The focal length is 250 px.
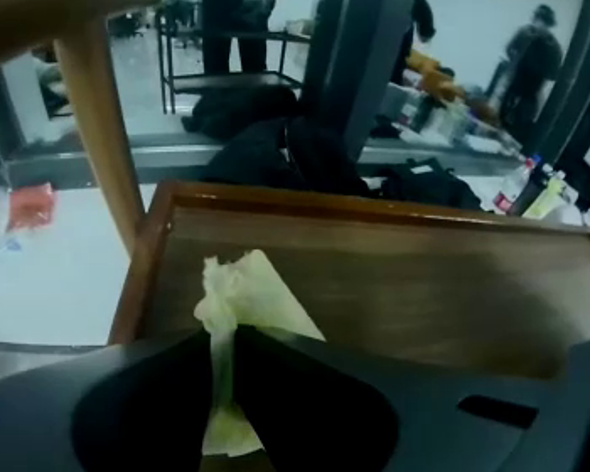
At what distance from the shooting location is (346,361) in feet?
0.252

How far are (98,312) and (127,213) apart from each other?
0.340 m

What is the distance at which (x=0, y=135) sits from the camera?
1.092 feet

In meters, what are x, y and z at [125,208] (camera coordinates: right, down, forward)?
(-0.082, -0.013, 0.106)

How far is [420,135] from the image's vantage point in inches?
50.78

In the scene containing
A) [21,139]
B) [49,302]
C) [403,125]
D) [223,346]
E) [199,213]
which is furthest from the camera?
[403,125]

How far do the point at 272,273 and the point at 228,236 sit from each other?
0.047m

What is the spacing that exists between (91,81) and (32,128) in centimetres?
86.5

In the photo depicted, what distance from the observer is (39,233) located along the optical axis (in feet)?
1.163

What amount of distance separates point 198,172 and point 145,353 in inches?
21.36

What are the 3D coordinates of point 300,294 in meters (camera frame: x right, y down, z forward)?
(0.004, 0.032, 0.144)

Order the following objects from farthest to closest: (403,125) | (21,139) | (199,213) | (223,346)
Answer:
(403,125) → (21,139) → (199,213) → (223,346)

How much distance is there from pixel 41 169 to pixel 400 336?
73.5 centimetres

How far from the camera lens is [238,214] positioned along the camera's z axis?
6.32 inches

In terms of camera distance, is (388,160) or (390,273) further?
(388,160)

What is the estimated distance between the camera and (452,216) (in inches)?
8.25

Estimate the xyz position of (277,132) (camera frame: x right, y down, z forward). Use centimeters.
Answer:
(-2.9, -21.0, 49.5)

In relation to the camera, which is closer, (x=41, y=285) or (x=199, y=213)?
(x=199, y=213)

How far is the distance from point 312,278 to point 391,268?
0.190 feet

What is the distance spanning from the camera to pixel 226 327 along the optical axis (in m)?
0.101

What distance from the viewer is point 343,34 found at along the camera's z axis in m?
0.504

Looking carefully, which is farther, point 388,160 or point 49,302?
point 388,160

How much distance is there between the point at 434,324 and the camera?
6.24 inches
